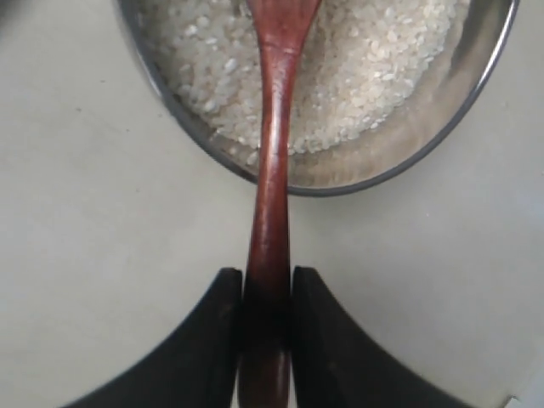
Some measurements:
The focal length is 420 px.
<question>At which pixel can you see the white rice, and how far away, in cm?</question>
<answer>column 375, row 69, 16.4 cm</answer>
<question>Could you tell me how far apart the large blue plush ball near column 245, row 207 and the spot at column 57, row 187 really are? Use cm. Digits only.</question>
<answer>Not found.</answer>
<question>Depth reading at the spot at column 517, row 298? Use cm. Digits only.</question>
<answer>36.7</answer>
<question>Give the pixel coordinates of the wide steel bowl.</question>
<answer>column 358, row 176</answer>
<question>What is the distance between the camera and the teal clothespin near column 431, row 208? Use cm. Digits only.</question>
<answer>No teal clothespin visible.</answer>
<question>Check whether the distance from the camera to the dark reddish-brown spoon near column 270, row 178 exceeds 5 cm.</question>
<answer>Yes.</answer>
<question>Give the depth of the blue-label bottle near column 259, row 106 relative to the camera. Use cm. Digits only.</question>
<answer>Not in view.</answer>
